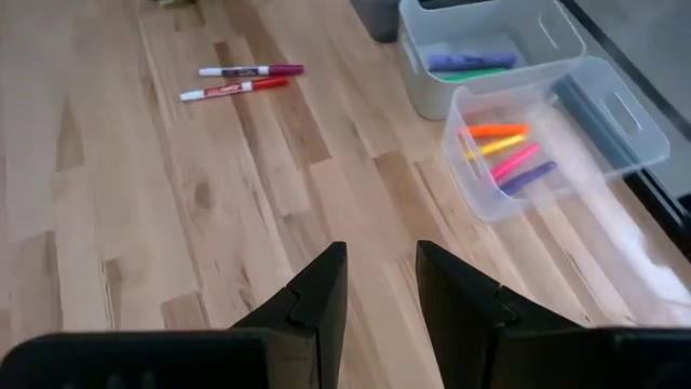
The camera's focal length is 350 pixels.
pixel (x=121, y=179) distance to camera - 398 mm
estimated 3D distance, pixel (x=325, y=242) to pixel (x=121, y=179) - 246 mm
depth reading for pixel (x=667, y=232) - 398 mm
